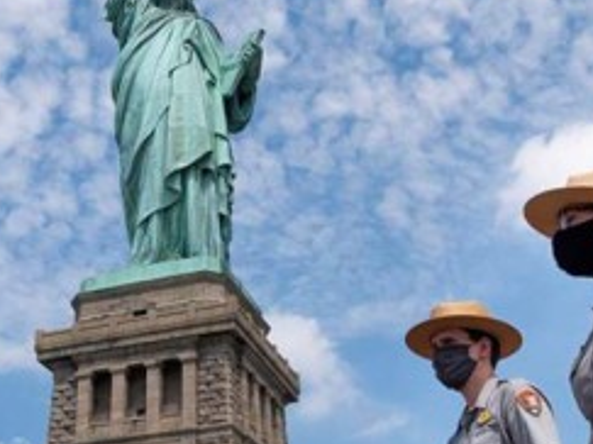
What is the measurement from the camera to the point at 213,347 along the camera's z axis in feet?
102

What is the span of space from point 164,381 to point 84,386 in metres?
2.04

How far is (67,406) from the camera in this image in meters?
31.7

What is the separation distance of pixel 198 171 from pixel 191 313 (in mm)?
4543

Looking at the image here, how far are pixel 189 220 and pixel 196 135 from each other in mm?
2334

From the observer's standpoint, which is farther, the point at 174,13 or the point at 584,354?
the point at 174,13

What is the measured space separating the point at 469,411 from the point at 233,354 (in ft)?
83.5

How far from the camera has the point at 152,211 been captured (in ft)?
111

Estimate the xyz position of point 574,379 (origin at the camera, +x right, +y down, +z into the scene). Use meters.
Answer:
(0.92, 0.53, 4.44)

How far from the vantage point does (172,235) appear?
33802mm

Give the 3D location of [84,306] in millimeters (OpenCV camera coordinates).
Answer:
(-5483, 2174, 33217)

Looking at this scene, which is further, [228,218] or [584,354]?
[228,218]

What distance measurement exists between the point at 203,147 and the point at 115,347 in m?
5.95

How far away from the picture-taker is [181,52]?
116 ft

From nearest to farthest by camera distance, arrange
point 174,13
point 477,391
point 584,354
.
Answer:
point 584,354
point 477,391
point 174,13

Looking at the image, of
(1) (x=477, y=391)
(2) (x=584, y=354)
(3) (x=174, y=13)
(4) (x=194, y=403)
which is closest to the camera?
(2) (x=584, y=354)

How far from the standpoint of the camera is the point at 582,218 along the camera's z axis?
4.59m

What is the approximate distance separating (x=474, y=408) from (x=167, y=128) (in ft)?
95.0

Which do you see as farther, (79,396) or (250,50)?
(250,50)

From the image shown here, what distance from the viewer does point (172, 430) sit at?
30318 millimetres

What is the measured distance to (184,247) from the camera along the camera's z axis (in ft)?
110

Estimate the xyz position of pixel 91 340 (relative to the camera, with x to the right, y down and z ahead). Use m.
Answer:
(-5.07, 2.93, 31.82)

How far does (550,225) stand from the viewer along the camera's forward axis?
4.76 m
